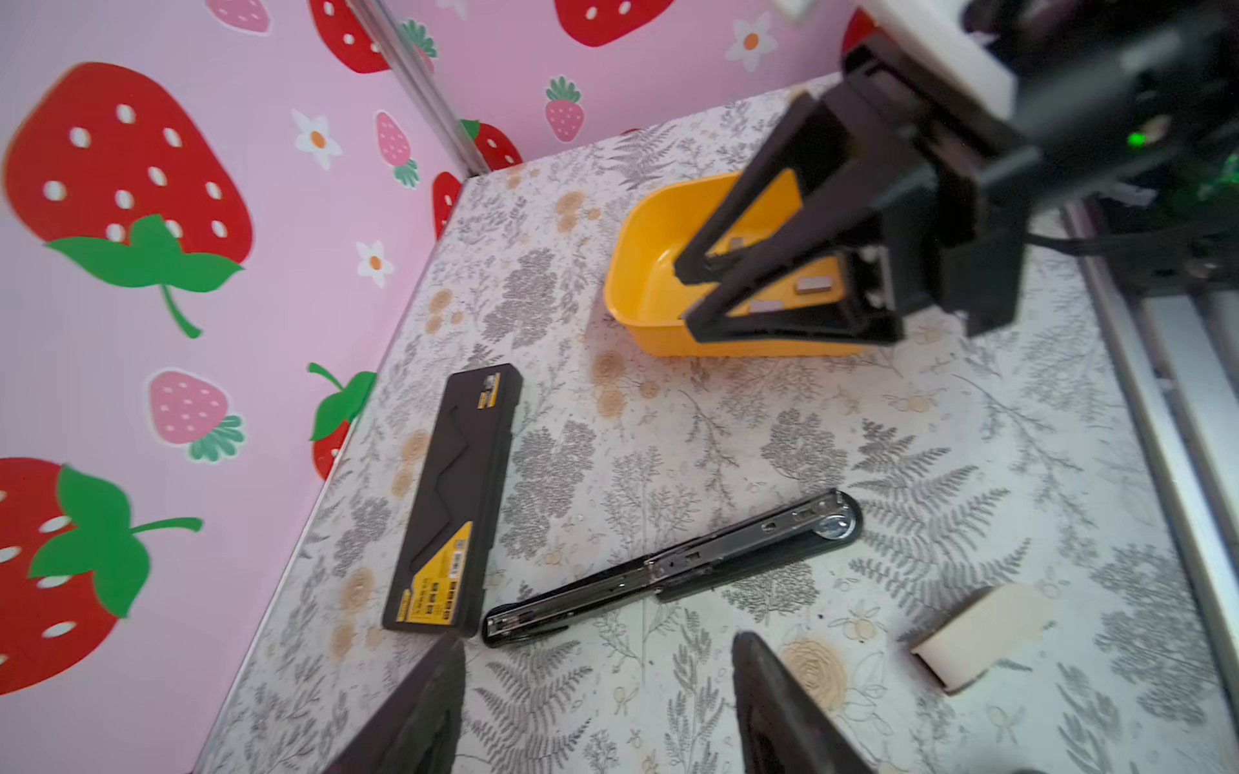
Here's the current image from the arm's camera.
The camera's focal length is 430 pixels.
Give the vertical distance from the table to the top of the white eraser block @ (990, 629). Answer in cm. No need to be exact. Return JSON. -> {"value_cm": 4}
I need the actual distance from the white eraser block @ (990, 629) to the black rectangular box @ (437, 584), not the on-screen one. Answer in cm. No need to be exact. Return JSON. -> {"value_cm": 38}
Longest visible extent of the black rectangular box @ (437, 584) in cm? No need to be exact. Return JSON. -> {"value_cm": 24}
